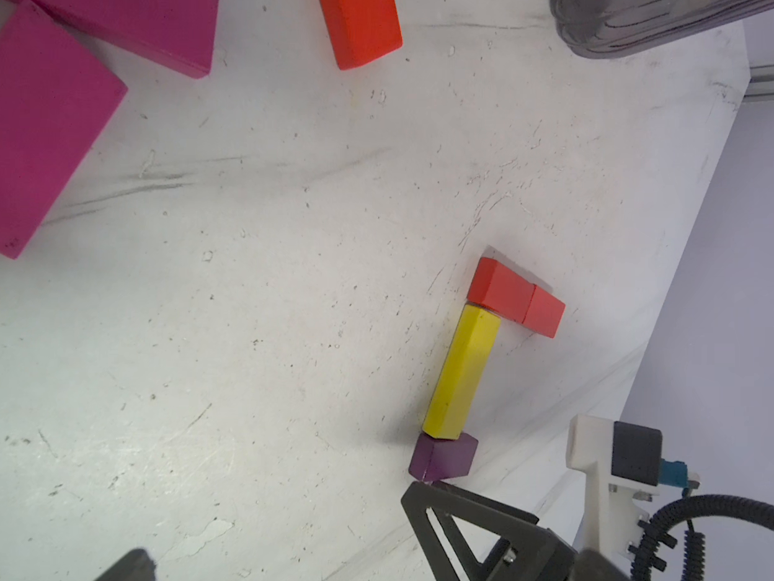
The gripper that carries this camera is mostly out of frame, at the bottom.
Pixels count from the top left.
How much do I need to move up or down, in my own frame, to center the gripper on the magenta block at (6, 132) in cm? up by 8.3cm
In the approach direction, what's the distance between the fingertips and the red block at (515, 297) in cm? 21.9cm
Range to the magenta block at (6, 132) in cm? 11.3cm
